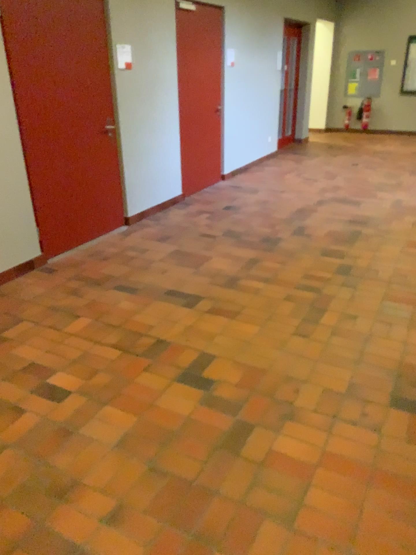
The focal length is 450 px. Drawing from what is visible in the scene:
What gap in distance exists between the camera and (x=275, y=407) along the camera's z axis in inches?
86.4

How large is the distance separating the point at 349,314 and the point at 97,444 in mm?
1817

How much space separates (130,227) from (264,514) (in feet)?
11.6

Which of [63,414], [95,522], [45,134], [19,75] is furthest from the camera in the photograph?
[45,134]

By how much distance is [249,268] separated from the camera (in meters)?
3.73

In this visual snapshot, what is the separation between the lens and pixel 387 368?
2469 millimetres

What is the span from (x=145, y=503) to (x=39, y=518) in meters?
0.39

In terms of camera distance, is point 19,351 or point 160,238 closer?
point 19,351

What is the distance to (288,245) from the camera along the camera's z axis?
4207 mm

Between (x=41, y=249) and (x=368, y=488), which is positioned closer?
(x=368, y=488)

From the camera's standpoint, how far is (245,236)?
4453mm

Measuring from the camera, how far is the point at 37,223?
369 cm

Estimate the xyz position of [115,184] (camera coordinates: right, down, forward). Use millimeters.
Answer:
(-939, -886, 4605)

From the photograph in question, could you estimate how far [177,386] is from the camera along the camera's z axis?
2.37m

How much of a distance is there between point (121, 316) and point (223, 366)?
88 centimetres

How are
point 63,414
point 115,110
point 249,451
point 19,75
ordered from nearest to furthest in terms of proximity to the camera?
point 249,451 < point 63,414 < point 19,75 < point 115,110

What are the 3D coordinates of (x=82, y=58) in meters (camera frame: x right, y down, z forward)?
(-1.07, -1.83, 3.89)

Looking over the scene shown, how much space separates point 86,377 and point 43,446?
494 millimetres

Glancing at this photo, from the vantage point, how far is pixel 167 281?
353 cm

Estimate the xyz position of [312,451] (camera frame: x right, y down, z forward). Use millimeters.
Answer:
(449, 768, 1938)

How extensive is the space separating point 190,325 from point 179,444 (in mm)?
1022

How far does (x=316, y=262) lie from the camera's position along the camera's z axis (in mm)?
3820

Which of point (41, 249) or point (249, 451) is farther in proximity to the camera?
point (41, 249)
